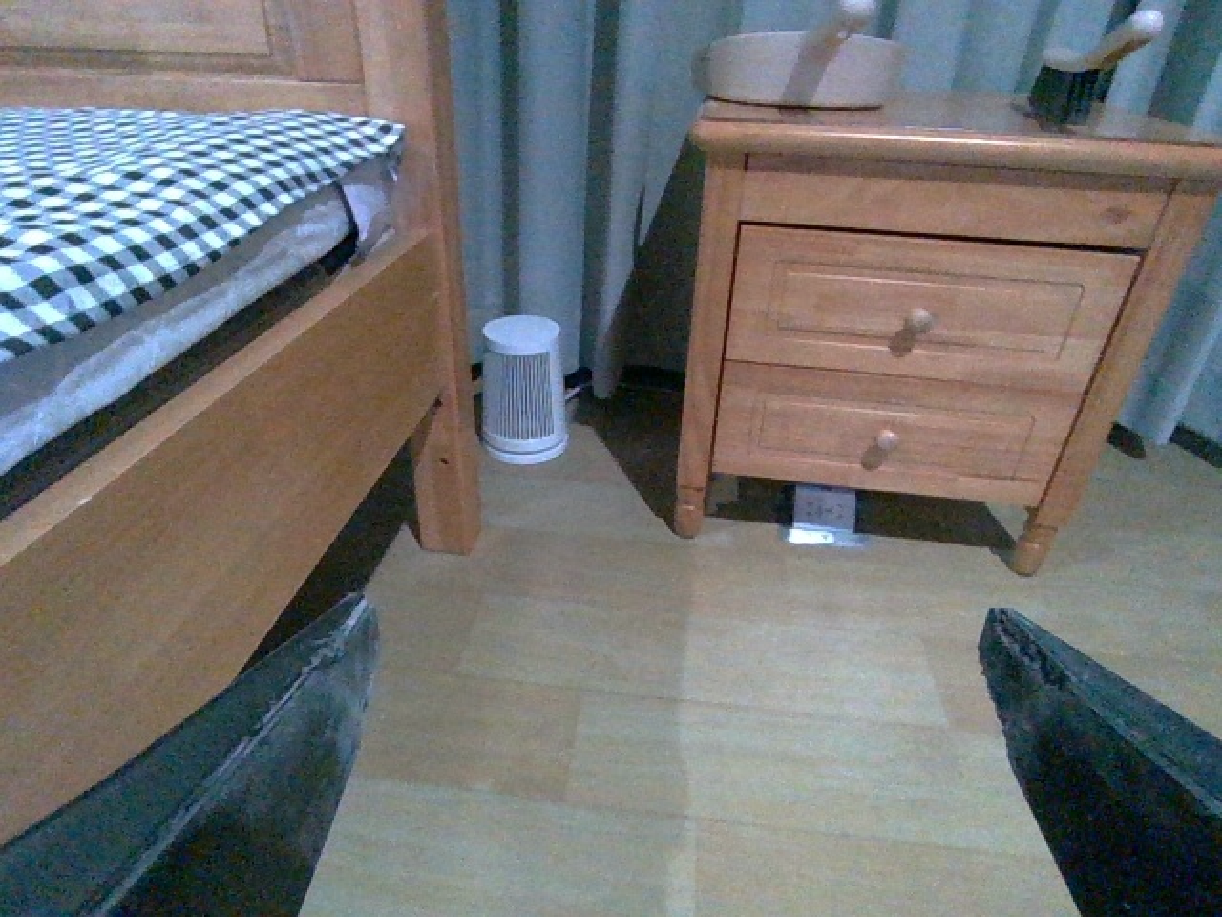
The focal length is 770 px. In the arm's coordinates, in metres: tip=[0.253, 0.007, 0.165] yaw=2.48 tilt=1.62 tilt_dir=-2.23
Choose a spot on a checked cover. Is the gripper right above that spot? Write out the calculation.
Checked cover: at (155, 191)
Spot straight below the gripper: below the picture
Error right in the picture ≈ -0.248 m
Error up in the picture ≈ 0.340 m
Picture right, in the arm's axes = (cos(yaw), sin(yaw)) = (cos(2.48), sin(2.48)) = (-0.789, 0.614)
Picture up, in the arm's axes = (-sin(yaw), cos(yaw)) = (-0.614, -0.789)
Move = error right × picture right + error up × picture up = -0.248 × (-0.789, 0.614) + 0.340 × (-0.614, -0.789) = (-0.013, -0.421) m
Target = tip + move = (0.253, 0.007) + (-0.013, -0.421) = (0.240, -0.414) m
Length of the move = √((-0.013)² + (-0.421)²) = 0.421 m
Lined up (within 0.02 m)? 0.421 ≥ 0.02, so no
